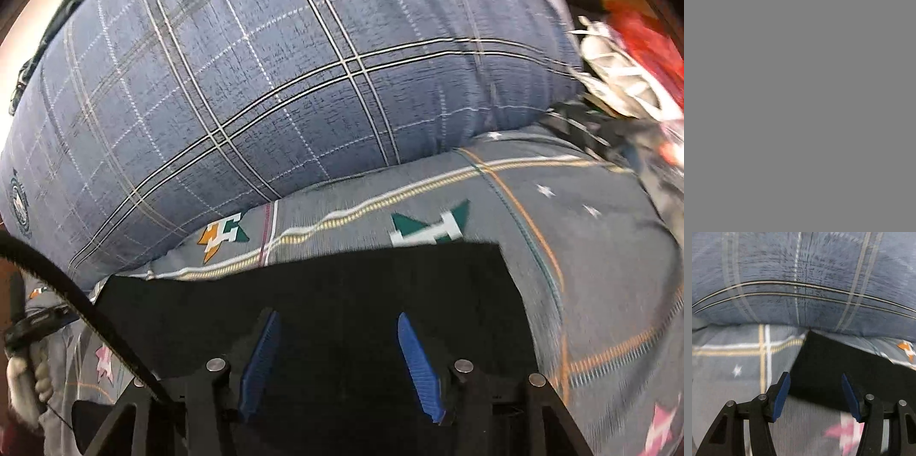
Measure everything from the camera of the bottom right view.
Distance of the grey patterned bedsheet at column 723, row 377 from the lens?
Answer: Approximately 139 mm
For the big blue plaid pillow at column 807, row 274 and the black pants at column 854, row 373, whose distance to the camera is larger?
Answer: The black pants
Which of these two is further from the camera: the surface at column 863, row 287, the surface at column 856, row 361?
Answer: The surface at column 856, row 361
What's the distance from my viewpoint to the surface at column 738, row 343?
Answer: Approximately 165 mm
